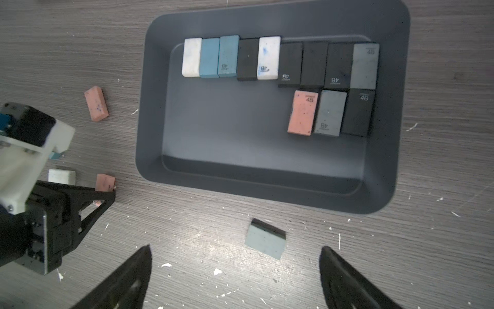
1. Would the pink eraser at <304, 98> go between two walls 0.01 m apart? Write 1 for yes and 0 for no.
0
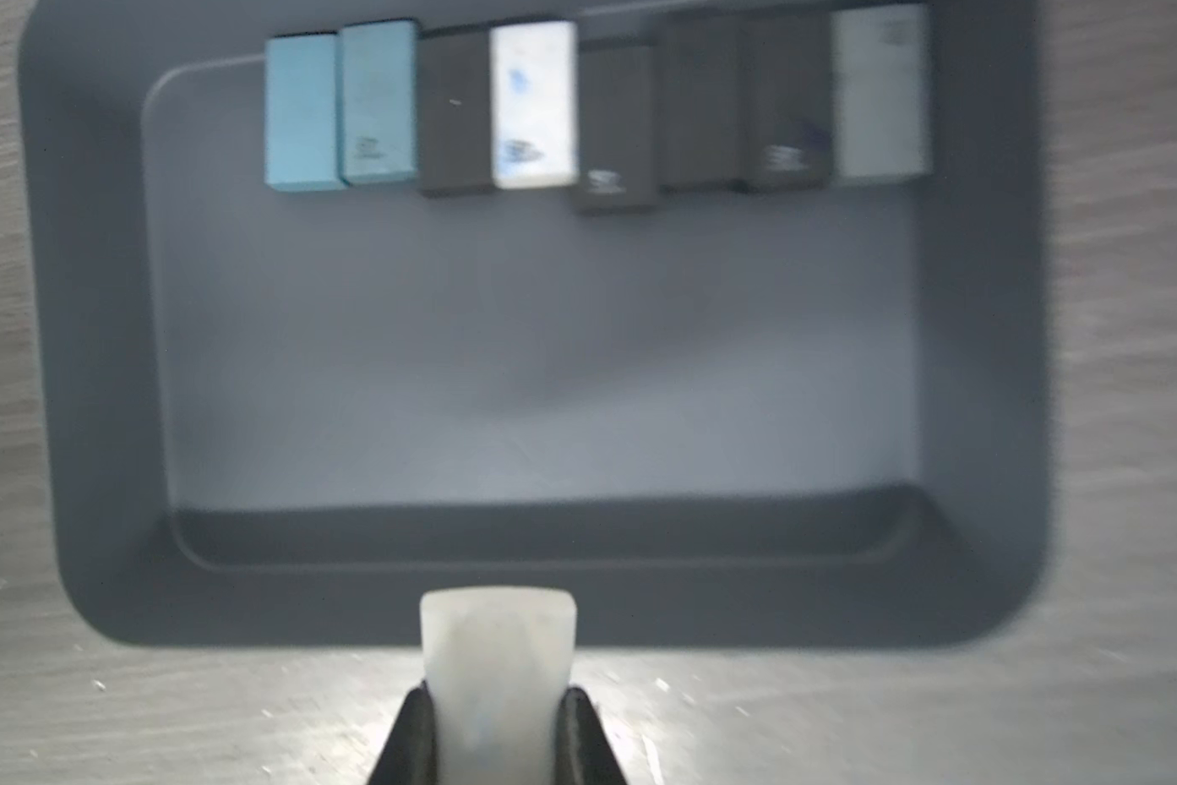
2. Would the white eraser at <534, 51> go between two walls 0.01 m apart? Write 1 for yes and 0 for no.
0
